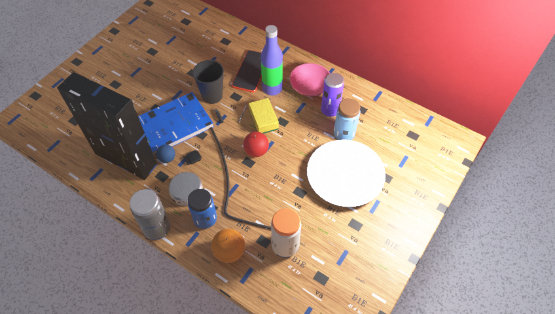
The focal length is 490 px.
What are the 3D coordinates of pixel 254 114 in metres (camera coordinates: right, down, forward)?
(-0.063, -0.120, 1.364)

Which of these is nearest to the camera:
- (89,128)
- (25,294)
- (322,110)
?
(89,128)

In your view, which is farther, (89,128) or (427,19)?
(427,19)

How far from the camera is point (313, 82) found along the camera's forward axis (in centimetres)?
147.0

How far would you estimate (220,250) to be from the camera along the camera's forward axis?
1.117 m

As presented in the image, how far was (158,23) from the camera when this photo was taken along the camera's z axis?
1615 mm

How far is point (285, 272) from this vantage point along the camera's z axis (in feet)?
3.792

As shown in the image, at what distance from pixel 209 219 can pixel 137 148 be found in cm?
24.7

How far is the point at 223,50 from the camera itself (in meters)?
1.548

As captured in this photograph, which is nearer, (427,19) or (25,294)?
(427,19)

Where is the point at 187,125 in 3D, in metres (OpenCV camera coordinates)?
(-0.251, -0.089, 1.367)

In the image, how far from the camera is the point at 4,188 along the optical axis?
214.5cm

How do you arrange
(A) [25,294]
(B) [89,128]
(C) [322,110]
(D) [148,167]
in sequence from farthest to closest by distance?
(A) [25,294] > (C) [322,110] > (D) [148,167] > (B) [89,128]

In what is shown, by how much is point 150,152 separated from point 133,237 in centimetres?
88.0

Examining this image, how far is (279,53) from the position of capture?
4.354ft

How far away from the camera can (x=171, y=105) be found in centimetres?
140.4

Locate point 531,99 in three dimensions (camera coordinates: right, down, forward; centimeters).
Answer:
(125.0, -28.2, 241.2)

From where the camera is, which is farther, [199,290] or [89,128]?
[199,290]

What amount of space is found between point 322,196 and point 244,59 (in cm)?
53.2

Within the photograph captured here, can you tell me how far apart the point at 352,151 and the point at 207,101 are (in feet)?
1.450

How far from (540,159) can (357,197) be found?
4.566 feet

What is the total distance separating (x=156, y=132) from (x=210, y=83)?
20.2cm

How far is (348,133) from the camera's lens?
1.317 m
